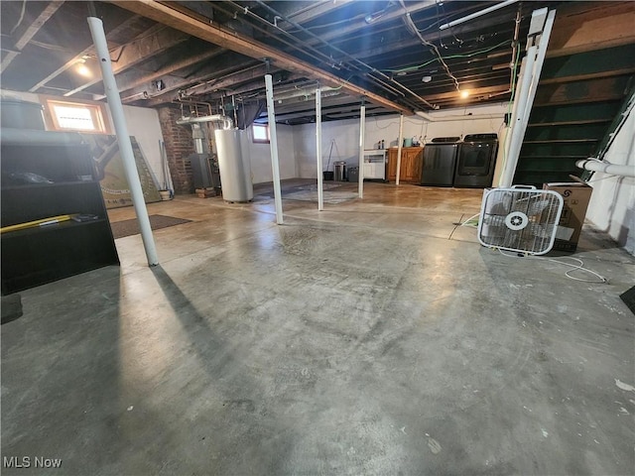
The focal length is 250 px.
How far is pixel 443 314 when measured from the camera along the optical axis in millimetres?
1625

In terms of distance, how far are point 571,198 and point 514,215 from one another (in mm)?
559

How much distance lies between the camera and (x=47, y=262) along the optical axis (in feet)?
7.38

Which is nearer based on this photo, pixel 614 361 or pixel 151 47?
pixel 614 361

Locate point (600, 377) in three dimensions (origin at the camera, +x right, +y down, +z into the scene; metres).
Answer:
(1.29, 0.64, 1.15)

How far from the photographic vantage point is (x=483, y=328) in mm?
1484

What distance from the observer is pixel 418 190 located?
707cm

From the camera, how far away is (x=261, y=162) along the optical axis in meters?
10.0

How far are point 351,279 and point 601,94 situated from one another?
12.2 ft

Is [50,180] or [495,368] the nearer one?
[495,368]

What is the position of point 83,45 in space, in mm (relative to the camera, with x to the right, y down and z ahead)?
(-3118, -2575, 3354)

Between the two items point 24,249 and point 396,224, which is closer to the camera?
point 24,249

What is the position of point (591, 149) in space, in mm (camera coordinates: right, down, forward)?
(3852, -1247, 3529)

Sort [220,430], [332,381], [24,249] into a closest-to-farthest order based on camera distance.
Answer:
[220,430]
[332,381]
[24,249]

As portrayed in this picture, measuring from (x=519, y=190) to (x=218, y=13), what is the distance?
321cm

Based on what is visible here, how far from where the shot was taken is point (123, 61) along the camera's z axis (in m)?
3.74

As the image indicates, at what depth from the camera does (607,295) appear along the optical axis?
1.79m

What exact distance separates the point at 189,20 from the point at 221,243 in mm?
2171

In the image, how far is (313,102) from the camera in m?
6.84

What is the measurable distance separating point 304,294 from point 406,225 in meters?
2.35

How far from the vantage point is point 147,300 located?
1.90 m

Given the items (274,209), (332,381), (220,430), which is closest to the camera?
(220,430)

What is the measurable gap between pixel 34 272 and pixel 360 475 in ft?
9.76
